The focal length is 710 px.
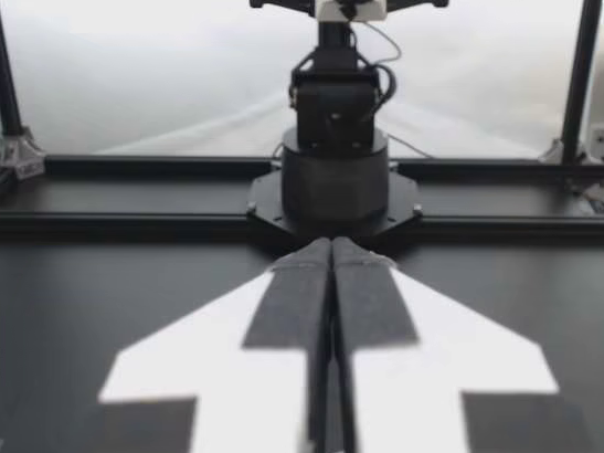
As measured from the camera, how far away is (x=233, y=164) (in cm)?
94.8

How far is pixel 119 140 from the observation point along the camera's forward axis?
105.8 cm

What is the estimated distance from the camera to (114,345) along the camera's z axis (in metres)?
0.632

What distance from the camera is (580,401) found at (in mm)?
550

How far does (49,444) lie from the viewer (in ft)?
1.731

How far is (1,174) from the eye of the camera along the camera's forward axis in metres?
0.929

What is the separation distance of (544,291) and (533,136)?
0.398 metres

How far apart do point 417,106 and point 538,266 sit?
378 mm

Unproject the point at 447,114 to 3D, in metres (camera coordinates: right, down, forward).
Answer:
(0.214, -0.165, 1.029)

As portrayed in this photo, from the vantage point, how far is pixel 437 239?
78.6 centimetres

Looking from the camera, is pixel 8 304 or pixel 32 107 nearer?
pixel 8 304

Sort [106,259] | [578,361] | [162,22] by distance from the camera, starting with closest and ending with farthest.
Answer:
[578,361] → [106,259] → [162,22]

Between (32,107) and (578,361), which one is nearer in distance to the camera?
(578,361)

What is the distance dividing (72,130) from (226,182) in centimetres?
27.9

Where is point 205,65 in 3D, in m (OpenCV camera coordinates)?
(-0.135, -0.227, 1.003)

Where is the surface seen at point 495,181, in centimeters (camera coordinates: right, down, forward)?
(25.4, -5.9, 91.7)

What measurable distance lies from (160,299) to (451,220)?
1.084ft

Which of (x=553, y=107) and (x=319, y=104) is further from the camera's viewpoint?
(x=553, y=107)

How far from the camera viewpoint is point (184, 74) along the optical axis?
1.009 m

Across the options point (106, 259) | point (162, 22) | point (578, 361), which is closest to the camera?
point (578, 361)

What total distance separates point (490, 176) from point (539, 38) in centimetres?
21.9

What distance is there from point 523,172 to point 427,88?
19.5 centimetres

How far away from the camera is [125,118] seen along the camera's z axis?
1041mm
